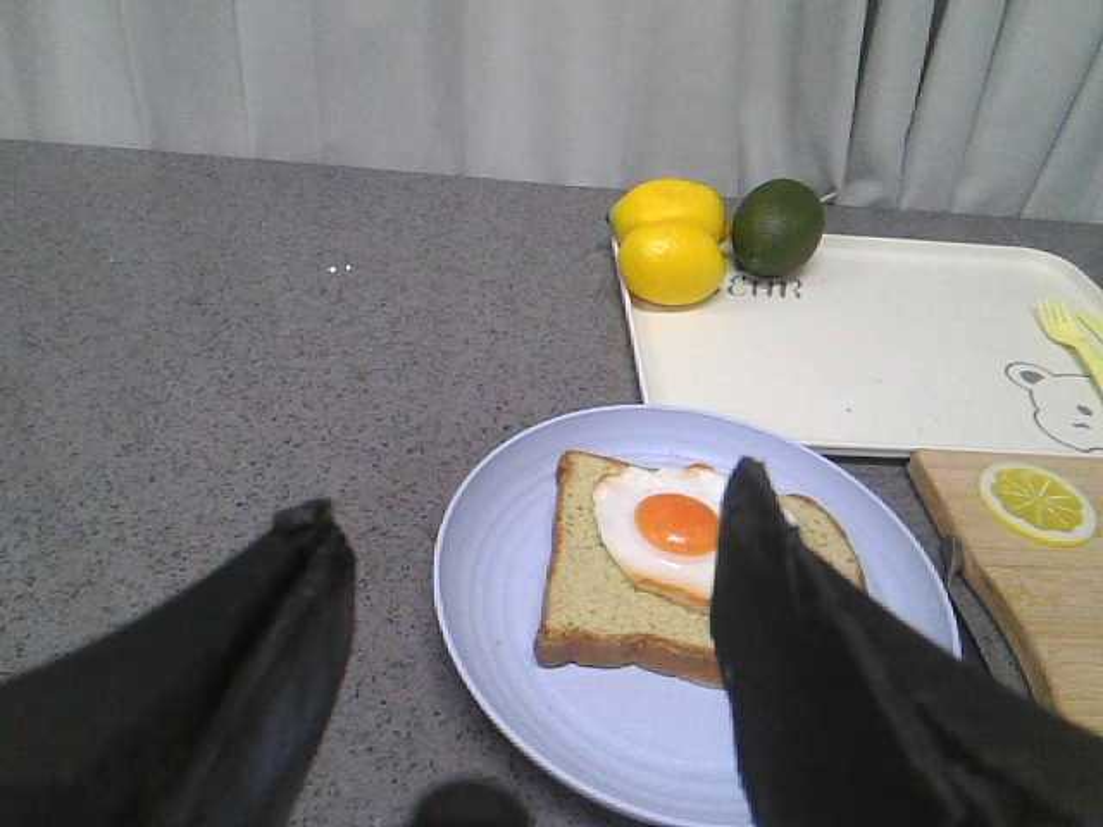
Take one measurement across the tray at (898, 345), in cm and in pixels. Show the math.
True size: about 30.7 cm
Edge pixels: (633, 345), (1059, 345)
Size in the image = 1059 - 633 = 426 px
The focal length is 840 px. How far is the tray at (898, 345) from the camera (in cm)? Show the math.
Depth = focal length * true size / size in the image = 840 * 30.7 / 426 = 60.5 cm
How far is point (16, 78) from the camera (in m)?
0.699
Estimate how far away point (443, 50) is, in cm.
69.0
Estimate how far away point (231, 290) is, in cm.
57.6
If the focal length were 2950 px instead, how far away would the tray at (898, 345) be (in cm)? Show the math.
Depth = focal length * true size / size in the image = 2950 * 30.7 / 426 = 212.6 cm
